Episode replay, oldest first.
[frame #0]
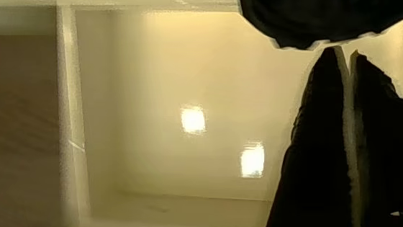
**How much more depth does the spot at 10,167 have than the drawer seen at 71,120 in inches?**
Along the viewing axis, the spot at 10,167 lies beyond the drawer seen at 71,120 by 18.7 inches.

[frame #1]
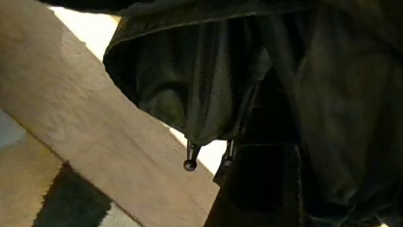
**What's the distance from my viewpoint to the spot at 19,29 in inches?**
From the viewpoint of this photo, the spot at 19,29 is 26.2 inches away.

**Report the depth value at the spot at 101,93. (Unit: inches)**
The depth of the spot at 101,93 is 27.4 inches.

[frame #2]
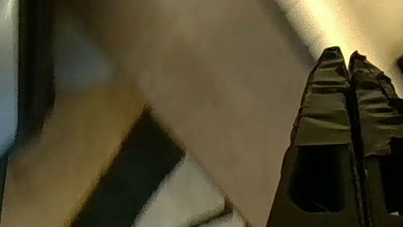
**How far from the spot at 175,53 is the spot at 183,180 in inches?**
The spot at 183,180 and the spot at 175,53 are 7.6 inches apart.

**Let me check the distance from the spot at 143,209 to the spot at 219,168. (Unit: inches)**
Straight-line distance, the spot at 143,209 to the spot at 219,168: 5.1 inches.

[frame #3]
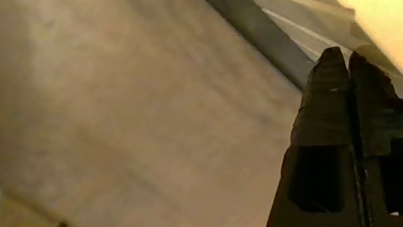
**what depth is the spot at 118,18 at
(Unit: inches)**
The distance between the lens and the spot at 118,18 is 19.3 inches.

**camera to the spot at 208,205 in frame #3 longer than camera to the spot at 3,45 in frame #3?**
Yes

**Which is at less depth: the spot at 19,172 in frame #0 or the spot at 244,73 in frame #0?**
Comparing the spot at 19,172 in frame #0 with the spot at 244,73 in frame #0, the nearer to the camera is the spot at 244,73 in frame #0.

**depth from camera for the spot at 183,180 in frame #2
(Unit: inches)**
By my estimate, the spot at 183,180 in frame #2 is 28.5 inches from the camera.

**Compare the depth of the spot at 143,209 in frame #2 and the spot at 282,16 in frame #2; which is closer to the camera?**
Between the spot at 143,209 in frame #2 and the spot at 282,16 in frame #2, the one closer to the camera is the spot at 282,16 in frame #2.

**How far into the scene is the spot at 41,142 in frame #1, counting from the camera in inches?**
The range from the camera to the spot at 41,142 in frame #1 is 28.0 inches.

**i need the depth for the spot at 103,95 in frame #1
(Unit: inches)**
The camera is separated from the spot at 103,95 in frame #1 by 27.4 inches.

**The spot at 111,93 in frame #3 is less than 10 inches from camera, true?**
No

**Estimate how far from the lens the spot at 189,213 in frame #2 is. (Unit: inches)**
The camera sees the spot at 189,213 in frame #2 at a depth of 29.1 inches.

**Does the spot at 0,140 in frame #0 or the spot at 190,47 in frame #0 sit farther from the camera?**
As for the spot at 0,140 in frame #0 and the spot at 190,47 in frame #0, the farther away is the spot at 0,140 in frame #0.

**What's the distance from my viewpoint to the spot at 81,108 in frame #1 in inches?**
In camera coordinates, the spot at 81,108 in frame #1 has a depth of 27.6 inches.

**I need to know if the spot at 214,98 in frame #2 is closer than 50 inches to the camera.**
Yes

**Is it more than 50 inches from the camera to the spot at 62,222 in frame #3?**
No

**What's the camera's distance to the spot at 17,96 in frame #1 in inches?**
The range from the camera to the spot at 17,96 in frame #1 is 27.2 inches.

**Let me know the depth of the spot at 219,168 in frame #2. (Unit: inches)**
The photo places the spot at 219,168 in frame #2 at a depth of 28.2 inches.

